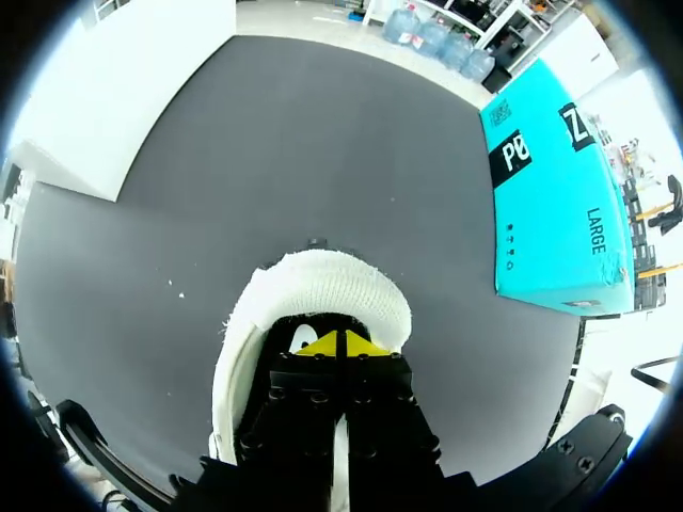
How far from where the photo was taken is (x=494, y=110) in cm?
22.5

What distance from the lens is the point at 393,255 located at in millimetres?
185

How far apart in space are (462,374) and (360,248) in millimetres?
166

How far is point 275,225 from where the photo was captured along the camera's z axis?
16.8 cm

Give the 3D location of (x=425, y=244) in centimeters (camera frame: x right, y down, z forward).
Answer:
(7.3, -0.6, 19.3)

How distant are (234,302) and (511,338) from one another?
0.296 m

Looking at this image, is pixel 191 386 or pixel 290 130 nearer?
pixel 191 386

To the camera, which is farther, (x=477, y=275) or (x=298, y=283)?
(x=477, y=275)

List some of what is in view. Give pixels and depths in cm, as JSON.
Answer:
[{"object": "shoe", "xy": [321, 282], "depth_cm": 8.5}]

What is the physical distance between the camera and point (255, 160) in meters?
0.173

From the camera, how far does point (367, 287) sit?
8.8cm

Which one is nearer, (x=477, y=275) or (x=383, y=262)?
(x=383, y=262)

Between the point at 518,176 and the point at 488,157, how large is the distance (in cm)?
6.9

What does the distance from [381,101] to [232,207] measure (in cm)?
19.9

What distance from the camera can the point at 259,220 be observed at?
166 mm

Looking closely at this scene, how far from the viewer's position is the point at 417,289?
18.4cm

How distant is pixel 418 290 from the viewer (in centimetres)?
18.4

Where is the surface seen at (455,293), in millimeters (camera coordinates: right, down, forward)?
(105, 40, 192)
